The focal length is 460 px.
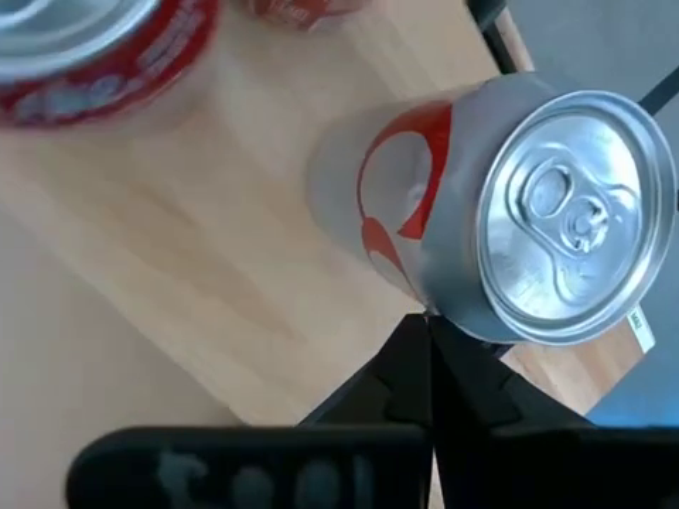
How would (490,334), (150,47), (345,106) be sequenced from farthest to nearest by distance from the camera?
(345,106) > (490,334) > (150,47)

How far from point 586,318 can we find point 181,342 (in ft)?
0.512

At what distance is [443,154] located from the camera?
0.097m

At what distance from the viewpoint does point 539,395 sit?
0.065 meters

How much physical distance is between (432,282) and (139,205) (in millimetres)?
127

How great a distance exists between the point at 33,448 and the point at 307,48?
187 millimetres

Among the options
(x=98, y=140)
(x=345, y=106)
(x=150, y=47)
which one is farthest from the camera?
(x=345, y=106)

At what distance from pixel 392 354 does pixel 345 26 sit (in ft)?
0.505

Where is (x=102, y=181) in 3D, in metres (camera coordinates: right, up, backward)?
(-0.086, 0.027, -0.176)

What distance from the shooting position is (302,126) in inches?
7.58

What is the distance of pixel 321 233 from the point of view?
207 millimetres

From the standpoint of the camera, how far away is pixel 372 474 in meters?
0.034

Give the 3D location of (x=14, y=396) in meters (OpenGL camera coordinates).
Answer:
(-0.117, -0.052, -0.176)

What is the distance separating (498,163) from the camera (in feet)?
0.296

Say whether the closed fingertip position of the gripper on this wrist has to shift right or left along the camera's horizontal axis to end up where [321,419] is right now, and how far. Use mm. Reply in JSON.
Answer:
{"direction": "left", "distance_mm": 23}

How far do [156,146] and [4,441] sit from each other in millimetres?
122

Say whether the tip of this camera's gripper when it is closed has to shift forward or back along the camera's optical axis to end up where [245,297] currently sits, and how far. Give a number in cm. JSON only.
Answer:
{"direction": "forward", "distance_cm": 9.5}

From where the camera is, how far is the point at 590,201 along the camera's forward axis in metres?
0.101

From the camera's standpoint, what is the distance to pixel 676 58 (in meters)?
1.212

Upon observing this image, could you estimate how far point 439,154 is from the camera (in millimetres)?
98

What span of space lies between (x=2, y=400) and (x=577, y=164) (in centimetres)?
20.4

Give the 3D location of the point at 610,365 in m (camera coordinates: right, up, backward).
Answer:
(0.203, -0.084, -0.325)

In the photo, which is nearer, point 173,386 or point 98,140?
point 98,140

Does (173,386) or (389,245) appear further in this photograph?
(173,386)

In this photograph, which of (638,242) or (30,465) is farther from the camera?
(30,465)

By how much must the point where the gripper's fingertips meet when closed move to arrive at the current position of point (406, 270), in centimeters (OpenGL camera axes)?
(-0.4, 1.5, -0.4)

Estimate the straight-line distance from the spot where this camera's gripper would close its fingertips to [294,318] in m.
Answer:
0.113
